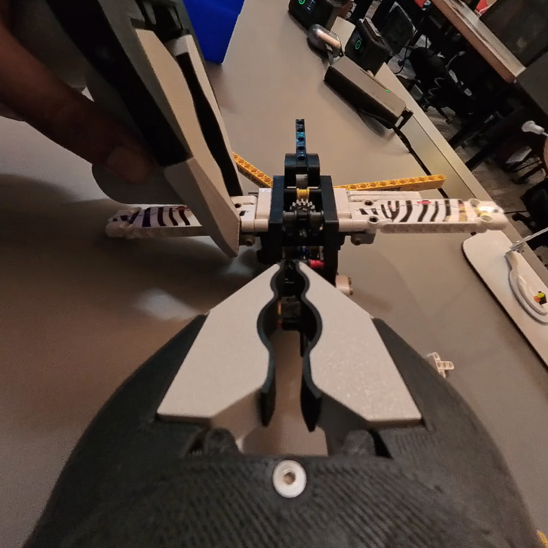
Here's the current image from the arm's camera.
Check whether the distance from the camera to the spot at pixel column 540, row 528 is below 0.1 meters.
No.
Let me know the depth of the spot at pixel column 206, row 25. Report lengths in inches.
11.6 inches.
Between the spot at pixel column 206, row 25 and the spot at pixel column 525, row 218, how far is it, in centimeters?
219.0 centimeters.
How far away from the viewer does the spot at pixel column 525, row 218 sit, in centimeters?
169.0 centimeters.
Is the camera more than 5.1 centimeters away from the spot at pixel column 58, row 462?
Yes.
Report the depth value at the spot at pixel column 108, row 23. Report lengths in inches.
3.4 inches.
